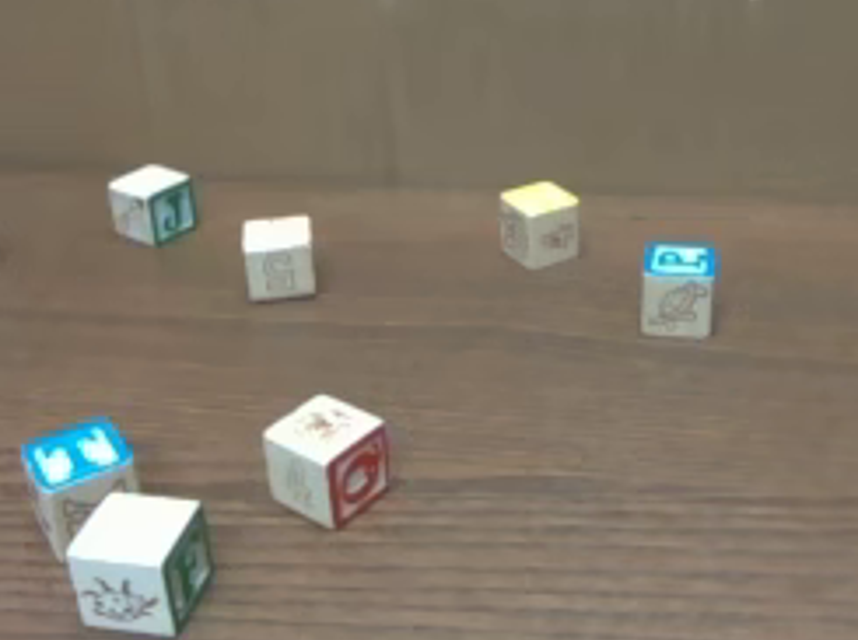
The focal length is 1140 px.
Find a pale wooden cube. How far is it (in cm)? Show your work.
Position in the image: (141, 554)
Edge pixels: (68, 564), (211, 564)
Apparent size = 211 − 68 = 143 px
Physical size ≈ 4.3 cm
Distance = focal length × physical size / apparent size = 1140 × 4.3 / 143 = 34.3 cm
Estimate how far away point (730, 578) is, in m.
0.361
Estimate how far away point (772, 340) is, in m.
0.492
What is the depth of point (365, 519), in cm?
39.1
